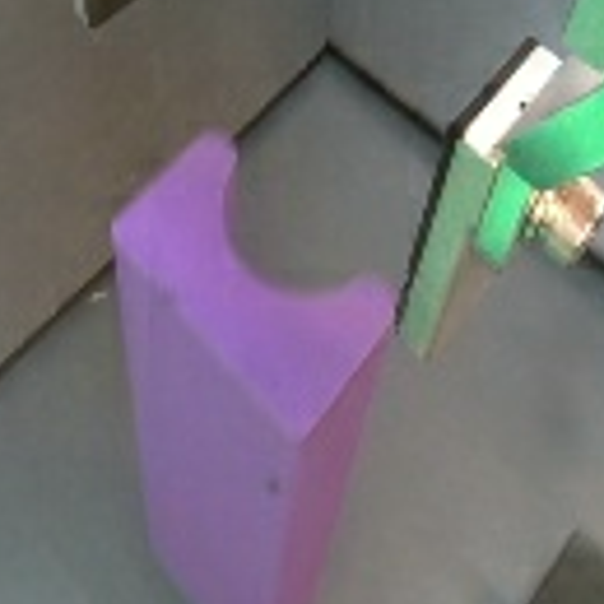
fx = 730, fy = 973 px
From the viewpoint of this photo, the point at <341, 53> is 41.3 centimetres away.
From the look of it, the point at <197, 211> is 17.0 centimetres from the camera.
distance from the point at <95, 299> to the point at <211, 257> is roughly 18.5 centimetres
Seen from the camera, the point at <95, 299> lies at a depth of 33.3 centimetres.
